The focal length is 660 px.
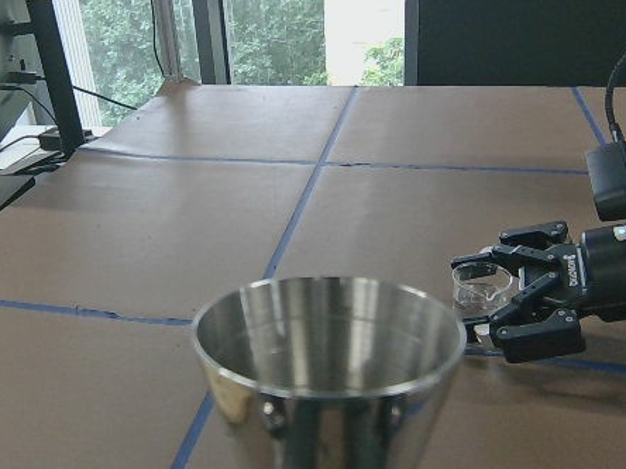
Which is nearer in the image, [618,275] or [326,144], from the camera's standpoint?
[618,275]

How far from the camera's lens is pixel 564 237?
597 millimetres

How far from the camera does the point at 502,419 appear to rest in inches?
20.08

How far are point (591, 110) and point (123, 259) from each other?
2.655 feet

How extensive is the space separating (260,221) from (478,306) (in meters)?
0.313

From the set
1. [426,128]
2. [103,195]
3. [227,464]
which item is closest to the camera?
[227,464]

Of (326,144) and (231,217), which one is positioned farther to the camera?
(326,144)

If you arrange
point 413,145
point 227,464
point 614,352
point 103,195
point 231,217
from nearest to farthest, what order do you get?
point 227,464
point 614,352
point 231,217
point 103,195
point 413,145

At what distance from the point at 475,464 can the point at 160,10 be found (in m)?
1.083

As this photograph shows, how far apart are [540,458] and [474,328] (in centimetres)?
11.7

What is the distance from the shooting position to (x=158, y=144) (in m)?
1.064

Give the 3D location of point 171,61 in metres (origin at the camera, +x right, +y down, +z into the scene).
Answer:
(-0.291, -0.357, 1.319)

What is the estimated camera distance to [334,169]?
0.944 metres

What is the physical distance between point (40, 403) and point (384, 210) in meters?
0.457

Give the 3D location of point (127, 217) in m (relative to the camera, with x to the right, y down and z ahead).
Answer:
(-0.239, -0.022, 0.833)

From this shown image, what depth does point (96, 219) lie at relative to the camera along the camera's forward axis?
83.2 centimetres

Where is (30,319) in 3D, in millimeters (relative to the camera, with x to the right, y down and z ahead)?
(-282, 85, 643)

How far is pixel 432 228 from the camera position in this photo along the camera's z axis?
2.551 feet

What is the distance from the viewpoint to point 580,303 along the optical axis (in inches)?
20.02

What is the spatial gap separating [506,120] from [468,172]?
0.231 m

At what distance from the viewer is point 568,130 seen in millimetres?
1039

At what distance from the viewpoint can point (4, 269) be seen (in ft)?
2.391

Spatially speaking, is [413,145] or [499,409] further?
[413,145]
